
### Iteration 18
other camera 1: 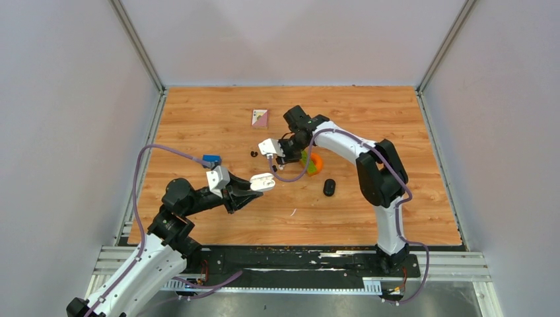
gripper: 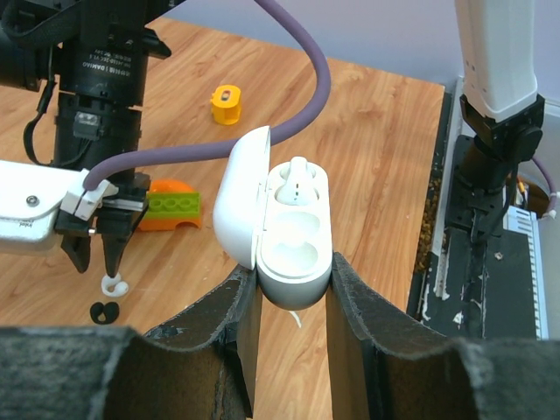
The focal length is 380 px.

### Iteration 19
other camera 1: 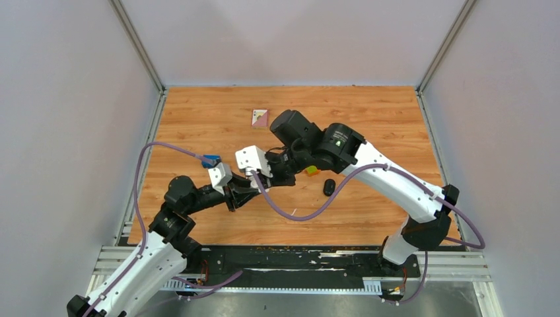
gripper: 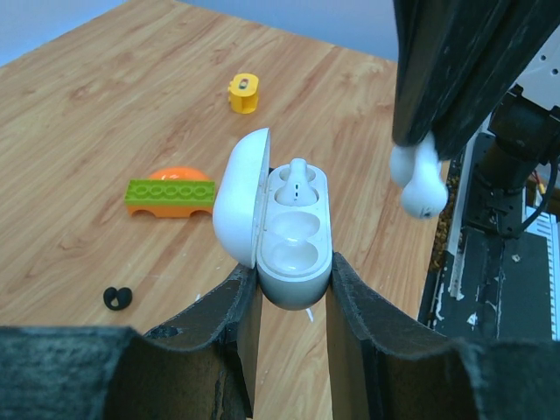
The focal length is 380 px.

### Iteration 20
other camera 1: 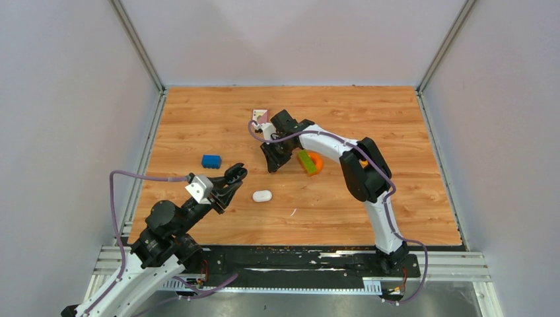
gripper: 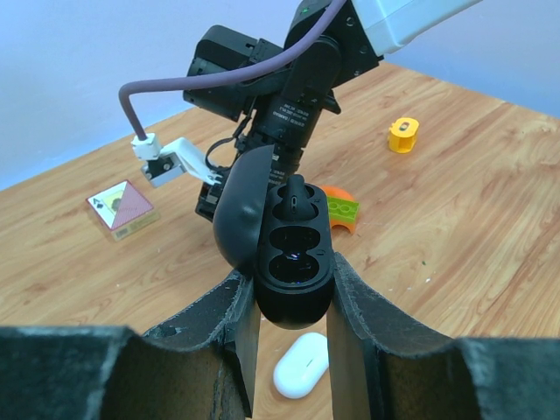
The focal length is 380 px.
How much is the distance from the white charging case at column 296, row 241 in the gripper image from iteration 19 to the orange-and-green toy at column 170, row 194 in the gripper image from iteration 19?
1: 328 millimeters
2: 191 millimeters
1
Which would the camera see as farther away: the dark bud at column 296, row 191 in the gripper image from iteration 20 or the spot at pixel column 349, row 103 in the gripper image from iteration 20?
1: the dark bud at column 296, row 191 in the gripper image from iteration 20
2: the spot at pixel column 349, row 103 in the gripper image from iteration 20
2
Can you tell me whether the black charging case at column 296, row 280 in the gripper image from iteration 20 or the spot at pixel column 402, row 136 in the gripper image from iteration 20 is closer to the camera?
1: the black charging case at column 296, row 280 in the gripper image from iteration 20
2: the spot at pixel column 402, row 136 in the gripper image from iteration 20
1
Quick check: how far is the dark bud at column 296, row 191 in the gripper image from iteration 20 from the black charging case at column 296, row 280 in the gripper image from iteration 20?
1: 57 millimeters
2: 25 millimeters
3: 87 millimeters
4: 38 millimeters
4
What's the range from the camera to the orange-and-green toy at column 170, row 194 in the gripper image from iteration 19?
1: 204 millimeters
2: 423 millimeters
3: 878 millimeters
2
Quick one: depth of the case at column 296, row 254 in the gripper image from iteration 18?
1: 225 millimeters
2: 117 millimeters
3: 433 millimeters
2
